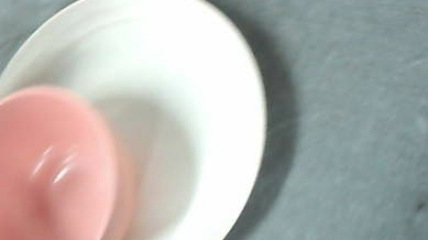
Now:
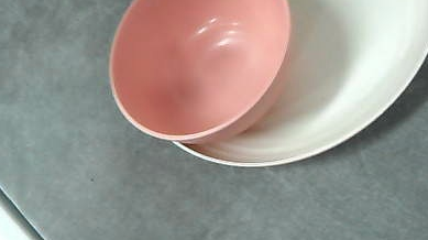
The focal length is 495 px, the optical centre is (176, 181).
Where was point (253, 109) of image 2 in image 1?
out of view
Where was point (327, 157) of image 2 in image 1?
out of view
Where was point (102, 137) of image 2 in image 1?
out of view
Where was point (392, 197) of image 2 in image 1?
out of view
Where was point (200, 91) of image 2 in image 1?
[62, 219]
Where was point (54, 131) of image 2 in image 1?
out of view
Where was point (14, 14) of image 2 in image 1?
out of view
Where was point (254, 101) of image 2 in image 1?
out of view
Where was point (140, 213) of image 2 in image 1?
out of view
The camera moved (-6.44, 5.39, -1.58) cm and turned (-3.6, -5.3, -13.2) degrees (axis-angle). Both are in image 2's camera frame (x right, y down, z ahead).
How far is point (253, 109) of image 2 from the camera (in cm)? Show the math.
Match in image 1: out of view, so can't triangulate
Depth by eye ≈ 28.4 cm
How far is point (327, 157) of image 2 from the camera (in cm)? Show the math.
Match in image 1: out of view, so can't triangulate
Depth by eye ≈ 30.9 cm
